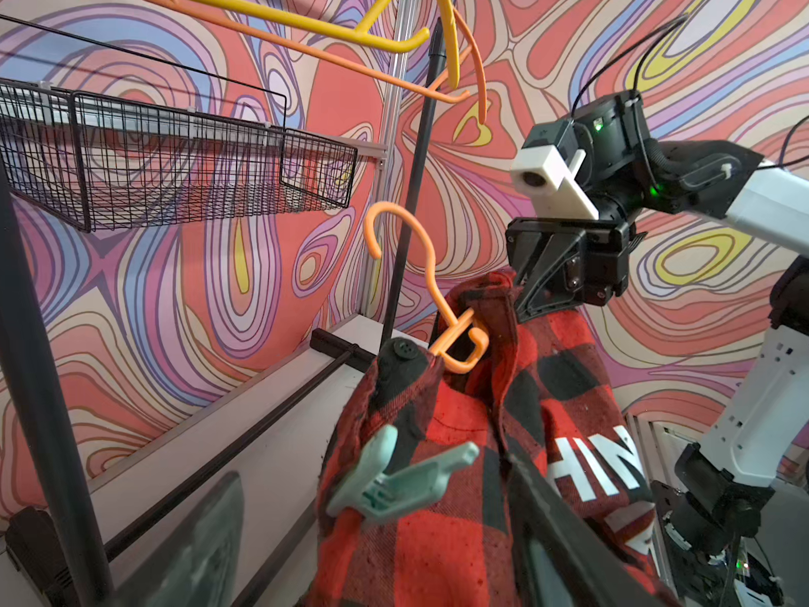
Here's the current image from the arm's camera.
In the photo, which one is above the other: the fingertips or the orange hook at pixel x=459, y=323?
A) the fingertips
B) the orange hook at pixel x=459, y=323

B) the orange hook at pixel x=459, y=323

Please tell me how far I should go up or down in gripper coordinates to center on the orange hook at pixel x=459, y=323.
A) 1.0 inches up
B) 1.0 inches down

B) 1.0 inches down

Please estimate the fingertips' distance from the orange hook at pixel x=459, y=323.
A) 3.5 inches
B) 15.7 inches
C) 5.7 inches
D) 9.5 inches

C) 5.7 inches

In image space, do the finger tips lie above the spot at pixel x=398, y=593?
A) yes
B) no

A) yes

